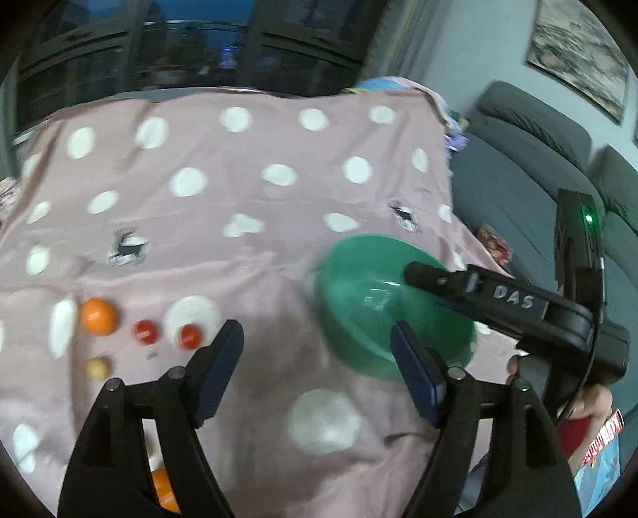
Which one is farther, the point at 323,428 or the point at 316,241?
the point at 316,241

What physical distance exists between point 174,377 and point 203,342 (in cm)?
19.6

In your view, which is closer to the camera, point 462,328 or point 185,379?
point 185,379

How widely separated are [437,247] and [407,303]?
277 millimetres

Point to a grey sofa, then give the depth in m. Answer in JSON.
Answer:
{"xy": [518, 159], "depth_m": 0.625}

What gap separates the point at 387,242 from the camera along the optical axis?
0.344 m

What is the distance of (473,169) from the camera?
668mm

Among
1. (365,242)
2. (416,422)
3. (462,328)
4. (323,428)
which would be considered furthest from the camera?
(365,242)

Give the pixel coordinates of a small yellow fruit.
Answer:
(97, 367)

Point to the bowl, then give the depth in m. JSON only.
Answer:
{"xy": [359, 319], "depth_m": 0.317}

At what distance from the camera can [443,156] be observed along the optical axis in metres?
0.616

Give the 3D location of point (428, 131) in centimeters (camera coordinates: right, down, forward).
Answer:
(31.2, -37.2, 58.0)

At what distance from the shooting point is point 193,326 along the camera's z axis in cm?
22.7

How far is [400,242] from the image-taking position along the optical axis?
1.134 feet

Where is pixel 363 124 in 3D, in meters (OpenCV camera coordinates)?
(0.116, -0.370, 0.579)

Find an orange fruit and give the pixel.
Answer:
(166, 488)

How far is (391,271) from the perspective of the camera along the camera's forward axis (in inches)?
14.35

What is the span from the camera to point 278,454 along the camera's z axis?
0.171 m

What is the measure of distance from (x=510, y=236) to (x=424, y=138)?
383mm

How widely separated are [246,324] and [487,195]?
761 millimetres

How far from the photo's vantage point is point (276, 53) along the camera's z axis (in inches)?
34.59
